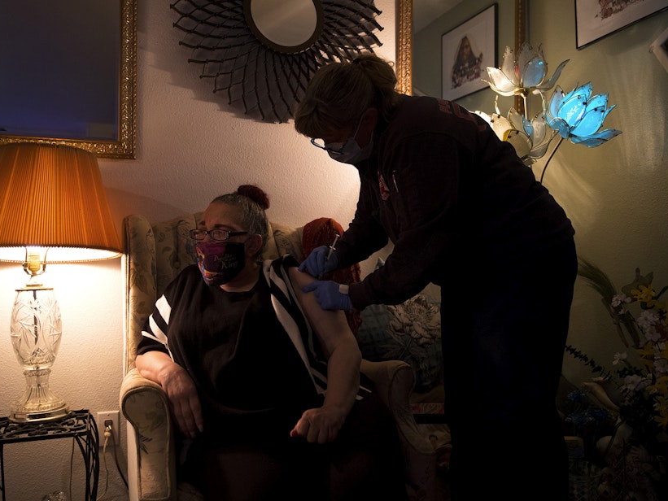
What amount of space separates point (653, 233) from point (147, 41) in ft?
6.28

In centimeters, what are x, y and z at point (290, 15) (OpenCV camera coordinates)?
(-17, -90, 230)

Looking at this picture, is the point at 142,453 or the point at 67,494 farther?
the point at 67,494

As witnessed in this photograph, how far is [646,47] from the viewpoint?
213 cm

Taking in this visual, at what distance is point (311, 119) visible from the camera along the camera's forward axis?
136 cm

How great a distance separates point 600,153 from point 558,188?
26cm

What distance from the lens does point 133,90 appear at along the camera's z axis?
2115 mm

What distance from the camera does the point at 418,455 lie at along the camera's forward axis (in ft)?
4.78

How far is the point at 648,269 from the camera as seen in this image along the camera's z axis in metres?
2.13

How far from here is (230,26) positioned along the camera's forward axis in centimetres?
223

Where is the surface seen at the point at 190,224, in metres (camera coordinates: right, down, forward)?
(-0.48, -0.09, 2.01)

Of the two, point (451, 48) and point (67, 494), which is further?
point (451, 48)

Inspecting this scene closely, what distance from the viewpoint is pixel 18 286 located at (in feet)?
6.52

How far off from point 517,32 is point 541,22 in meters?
0.10

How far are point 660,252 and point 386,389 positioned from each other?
116cm

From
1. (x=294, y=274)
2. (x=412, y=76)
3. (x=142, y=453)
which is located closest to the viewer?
(x=142, y=453)

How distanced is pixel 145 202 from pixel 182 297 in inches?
26.3

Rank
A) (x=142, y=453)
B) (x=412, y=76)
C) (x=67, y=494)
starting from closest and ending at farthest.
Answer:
(x=142, y=453) < (x=67, y=494) < (x=412, y=76)

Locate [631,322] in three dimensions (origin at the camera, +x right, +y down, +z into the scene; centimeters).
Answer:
(98, 24, 200)

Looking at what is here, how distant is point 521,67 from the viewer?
222cm

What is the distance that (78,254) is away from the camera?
6.20 feet

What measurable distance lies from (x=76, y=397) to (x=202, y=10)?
1.45 meters

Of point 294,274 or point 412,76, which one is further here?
point 412,76
